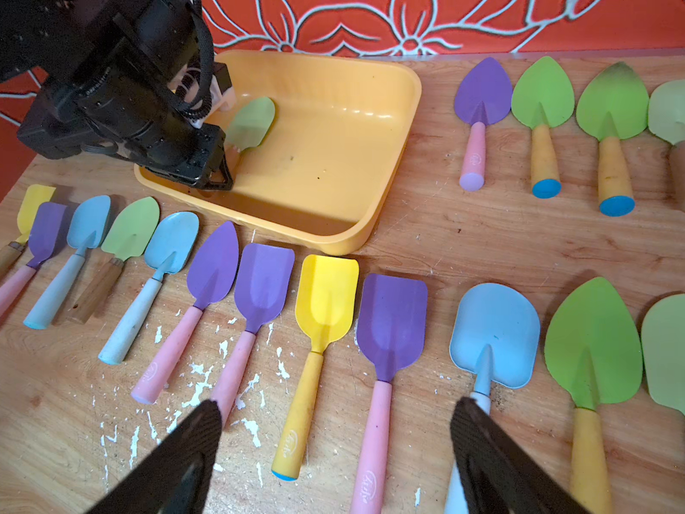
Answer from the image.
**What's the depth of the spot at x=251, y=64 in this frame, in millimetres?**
Approximately 473 mm

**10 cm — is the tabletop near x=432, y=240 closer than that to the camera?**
No

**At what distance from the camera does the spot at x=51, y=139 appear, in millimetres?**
Approximately 501 mm

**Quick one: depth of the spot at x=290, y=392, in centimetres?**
Approximately 30.9 cm

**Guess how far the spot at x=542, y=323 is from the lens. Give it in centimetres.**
Approximately 28.9 cm

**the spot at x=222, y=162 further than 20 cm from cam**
Yes

